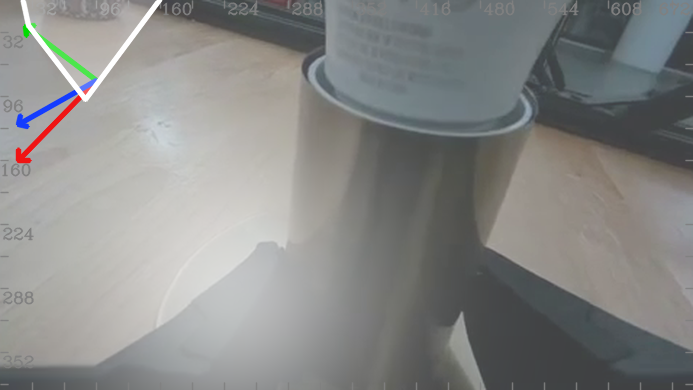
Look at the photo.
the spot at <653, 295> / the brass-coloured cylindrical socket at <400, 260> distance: 178 mm.
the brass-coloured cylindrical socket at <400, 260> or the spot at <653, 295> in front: The brass-coloured cylindrical socket at <400, 260>.
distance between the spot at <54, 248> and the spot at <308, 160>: 109 mm.
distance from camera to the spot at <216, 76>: 308 mm.
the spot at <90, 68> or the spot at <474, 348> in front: The spot at <474, 348>.
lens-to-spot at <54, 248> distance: 144 mm.
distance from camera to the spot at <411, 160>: 70 mm.
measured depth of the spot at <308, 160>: 80 mm.
